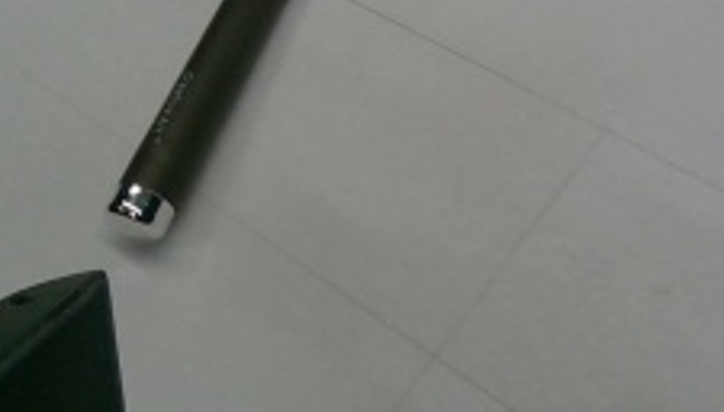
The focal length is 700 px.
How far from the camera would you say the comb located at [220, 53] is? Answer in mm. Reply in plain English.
The comb located at [220, 53] sits 237 mm from the camera.
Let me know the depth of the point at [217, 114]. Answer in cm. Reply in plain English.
In camera coordinates, the point at [217, 114] has a depth of 23.1 cm.
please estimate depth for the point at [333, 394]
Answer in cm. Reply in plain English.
Looking through the camera, the point at [333, 394] is about 19.4 cm away.
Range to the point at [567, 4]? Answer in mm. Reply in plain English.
The point at [567, 4] has a depth from the camera of 249 mm.
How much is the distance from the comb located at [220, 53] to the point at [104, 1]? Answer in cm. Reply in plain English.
The segment joining the comb located at [220, 53] and the point at [104, 1] has a length of 7.3 cm.
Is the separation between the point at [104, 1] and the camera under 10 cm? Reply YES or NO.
NO
